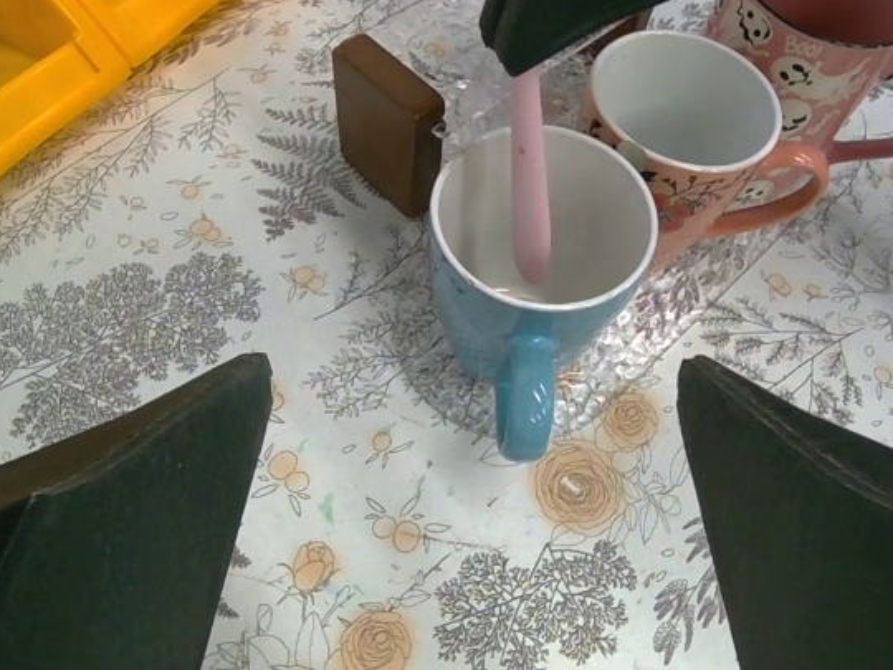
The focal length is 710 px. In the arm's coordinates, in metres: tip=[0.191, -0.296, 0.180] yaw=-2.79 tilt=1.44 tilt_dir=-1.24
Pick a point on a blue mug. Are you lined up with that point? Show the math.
Blue mug: at (520, 326)
Going straight down, the gripper lands at: (432, 548)
Error right in the picture ≈ 0.023 m
Error up in the picture ≈ 0.053 m
Picture right, in the arm's axes = (cos(yaw), sin(yaw)) = (cos(-2.79), sin(-2.79)) = (-0.939, -0.344)
Picture up, in the arm's axes = (-sin(yaw), cos(yaw)) = (0.344, -0.939)
Move = error right × picture right + error up × picture up = 0.023 × (-0.939, -0.344) + 0.053 × (0.344, -0.939) = (-0.003, -0.058) m
Goal = tip + move = (0.191, -0.296) + (-0.003, -0.058) = (0.188, -0.354) m
Length of the move = √((-0.003)² + (-0.058)²) = 0.058 m
Lined up (within 0.02 m)? 0.058 ≥ 0.02, so no
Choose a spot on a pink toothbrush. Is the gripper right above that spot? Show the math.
Pink toothbrush: at (528, 149)
Going straight down, the gripper lands at: (432, 548)
Error right in the picture ≈ 0.021 m
Error up in the picture ≈ 0.101 m
Picture right, in the arm's axes = (cos(yaw), sin(yaw)) = (cos(-2.79), sin(-2.79)) = (-0.939, -0.344)
Picture up, in the arm's axes = (-sin(yaw), cos(yaw)) = (0.344, -0.939)
Move = error right × picture right + error up × picture up = 0.021 × (-0.939, -0.344) + 0.101 × (0.344, -0.939) = (0.015, -0.102) m
Goal = tip + move = (0.191, -0.296) + (0.015, -0.102) = (0.206, -0.398) m
Length of the move = √(0.015² + (-0.102)²) = 0.103 m
Lined up (within 0.02 m)? 0.103 ≥ 0.02, so no
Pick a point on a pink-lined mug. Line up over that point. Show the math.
Pink-lined mug: at (680, 108)
Going straight down, the gripper lands at: (432, 548)
Error right in the picture ≈ 0.104 m
Error up in the picture ≈ 0.183 m
Picture right, in the arm's axes = (cos(yaw), sin(yaw)) = (cos(-2.79), sin(-2.79)) = (-0.939, -0.344)
Picture up, in the arm's axes = (-sin(yaw), cos(yaw)) = (0.344, -0.939)
Move = error right × picture right + error up × picture up = 0.104 × (-0.939, -0.344) + 0.183 × (0.344, -0.939) = (-0.035, -0.208) m
Goal = tip + move = (0.191, -0.296) + (-0.035, -0.208) = (0.156, -0.504) m
Length of the move = √((-0.035)² + (-0.208)²) = 0.211 m
Lined up already (within 0.02 m)? 0.211 ≥ 0.02, so no
